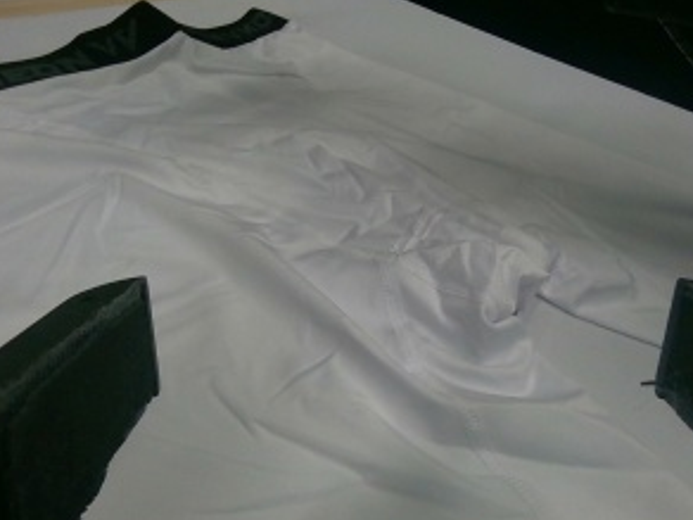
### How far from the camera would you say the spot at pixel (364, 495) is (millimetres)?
154 millimetres.

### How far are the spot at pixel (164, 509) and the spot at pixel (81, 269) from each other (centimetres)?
roughly 10.1 centimetres

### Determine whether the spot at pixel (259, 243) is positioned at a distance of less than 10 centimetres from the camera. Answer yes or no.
no

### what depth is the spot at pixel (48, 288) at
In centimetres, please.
I'd say 19.0 centimetres.

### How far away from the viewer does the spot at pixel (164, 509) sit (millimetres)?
Close to 141 millimetres.

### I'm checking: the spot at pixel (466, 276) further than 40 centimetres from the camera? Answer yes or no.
no

